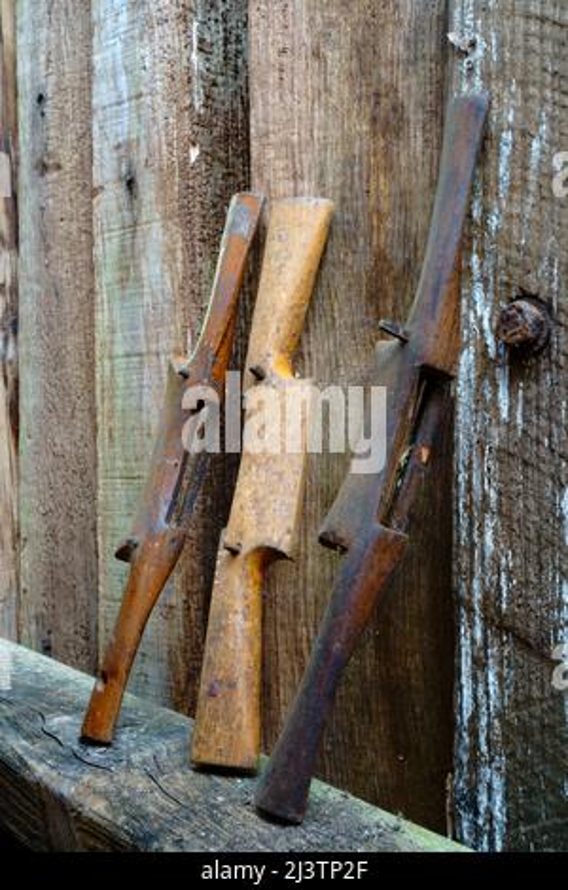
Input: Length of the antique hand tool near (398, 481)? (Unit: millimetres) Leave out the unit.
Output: 315
